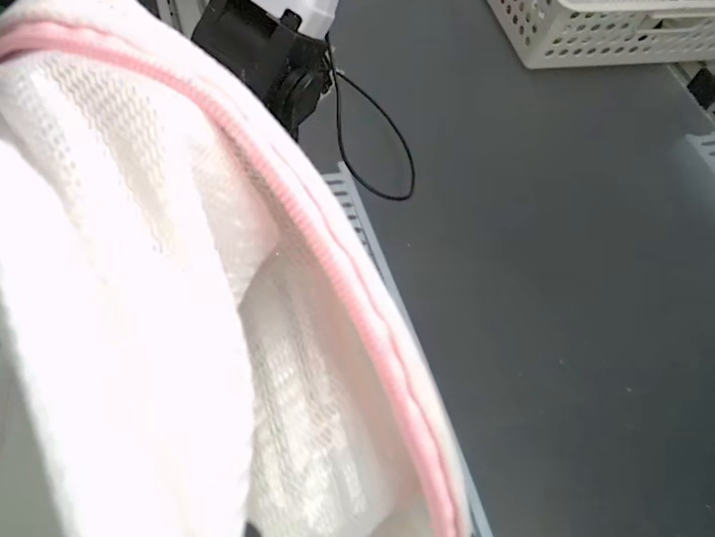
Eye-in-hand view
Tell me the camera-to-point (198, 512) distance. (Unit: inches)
3.3
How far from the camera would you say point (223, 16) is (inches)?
16.4
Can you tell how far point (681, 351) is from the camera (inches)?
22.6
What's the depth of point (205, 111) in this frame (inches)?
3.8
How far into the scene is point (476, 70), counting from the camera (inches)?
26.7
